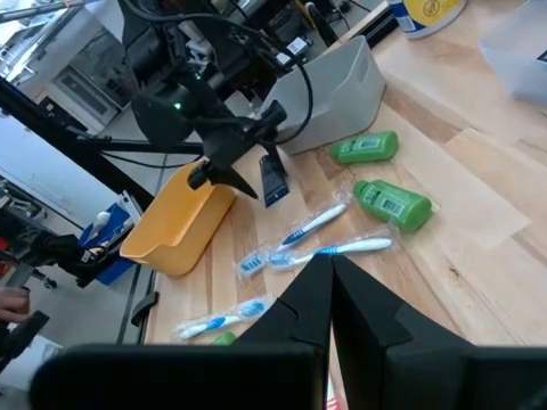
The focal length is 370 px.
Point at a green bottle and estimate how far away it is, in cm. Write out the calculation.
Pixel: (400, 206)
Opposite edges: (385, 220), (398, 187)
Size in pixels = sqrt((398 - 385)^2 + (220 - 187)^2) = 35 px
Actual size ≈ 3.7 cm
Distance from the camera = focal length * actual size / size in pixels = 370 * 3.7 / 35 = 39.1 cm
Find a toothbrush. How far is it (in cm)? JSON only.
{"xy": [284, 261], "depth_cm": 44.9}
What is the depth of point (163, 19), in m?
0.457
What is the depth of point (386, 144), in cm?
44.9
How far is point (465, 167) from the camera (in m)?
0.374
